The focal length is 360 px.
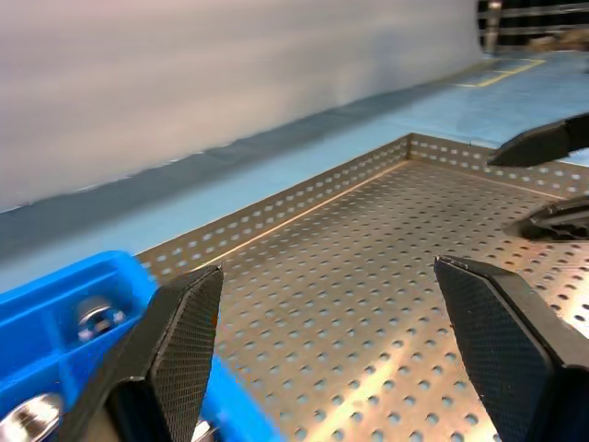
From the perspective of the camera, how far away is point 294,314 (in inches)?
10.93

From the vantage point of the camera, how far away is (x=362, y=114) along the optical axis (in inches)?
28.88

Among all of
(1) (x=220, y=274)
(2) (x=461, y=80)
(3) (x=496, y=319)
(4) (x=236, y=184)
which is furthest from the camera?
(2) (x=461, y=80)

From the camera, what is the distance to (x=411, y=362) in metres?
0.230

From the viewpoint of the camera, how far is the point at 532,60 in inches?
40.59

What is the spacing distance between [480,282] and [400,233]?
275 mm

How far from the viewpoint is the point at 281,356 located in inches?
9.62

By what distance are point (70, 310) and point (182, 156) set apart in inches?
16.39

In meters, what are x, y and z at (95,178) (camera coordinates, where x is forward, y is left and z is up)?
(0.540, 0.298, 0.068)

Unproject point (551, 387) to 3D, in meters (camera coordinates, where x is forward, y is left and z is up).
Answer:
(0.060, -0.044, -0.028)

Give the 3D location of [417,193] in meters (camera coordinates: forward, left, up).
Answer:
(0.416, -0.142, 0.034)

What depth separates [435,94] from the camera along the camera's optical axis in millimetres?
813

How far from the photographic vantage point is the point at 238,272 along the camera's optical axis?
32.5cm

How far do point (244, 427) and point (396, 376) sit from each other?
0.367ft

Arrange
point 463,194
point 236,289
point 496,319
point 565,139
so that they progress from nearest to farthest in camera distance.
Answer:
point 496,319
point 565,139
point 236,289
point 463,194

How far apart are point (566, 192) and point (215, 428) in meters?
0.412

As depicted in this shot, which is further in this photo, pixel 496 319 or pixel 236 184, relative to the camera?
pixel 236 184

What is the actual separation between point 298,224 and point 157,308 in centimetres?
30.7

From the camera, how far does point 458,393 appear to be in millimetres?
210

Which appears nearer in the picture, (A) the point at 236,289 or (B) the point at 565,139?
(B) the point at 565,139

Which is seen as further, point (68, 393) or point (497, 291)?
point (68, 393)

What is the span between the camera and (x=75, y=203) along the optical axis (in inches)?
19.42
